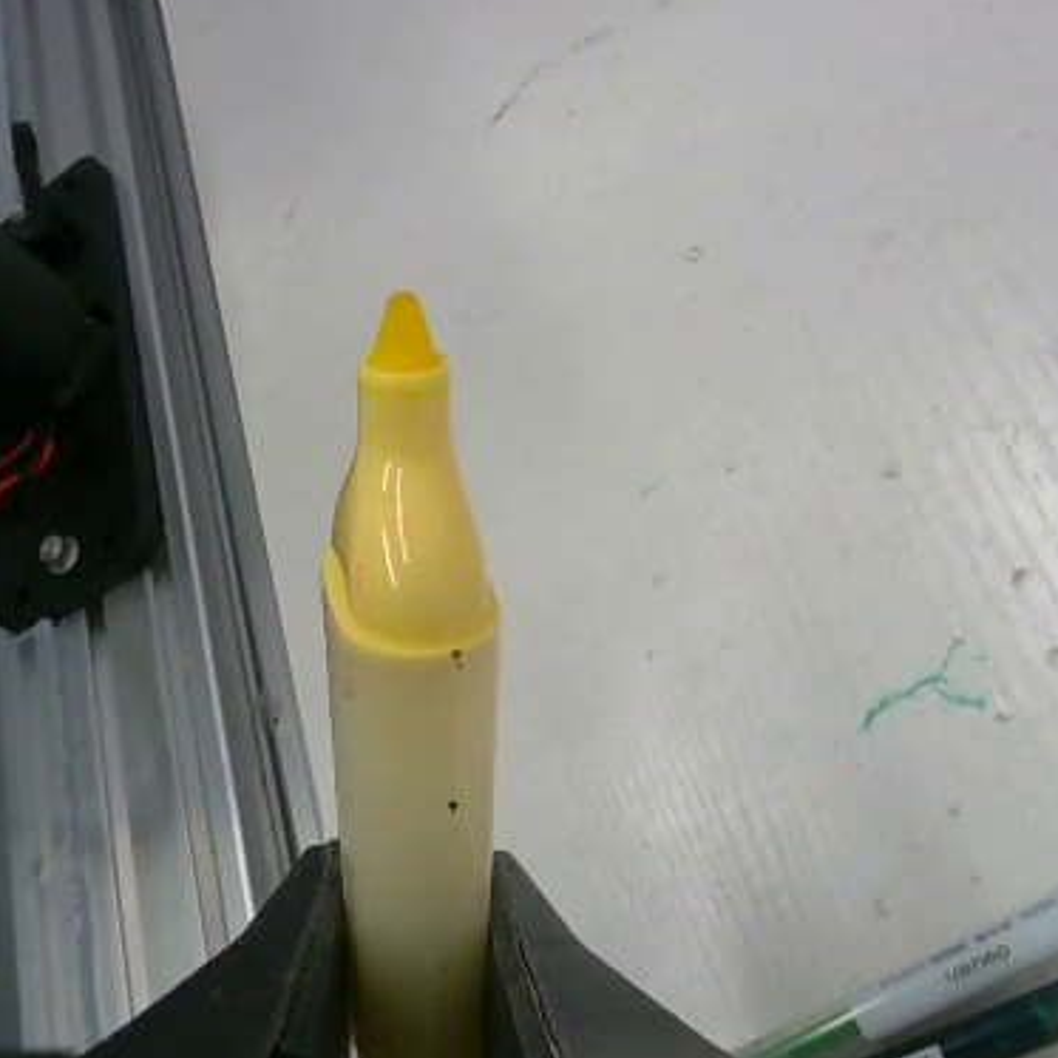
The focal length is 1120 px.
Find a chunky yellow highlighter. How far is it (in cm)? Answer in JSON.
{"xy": [407, 585], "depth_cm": 8.7}
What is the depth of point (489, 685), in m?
0.095
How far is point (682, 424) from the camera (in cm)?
27.6
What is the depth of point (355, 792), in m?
0.102
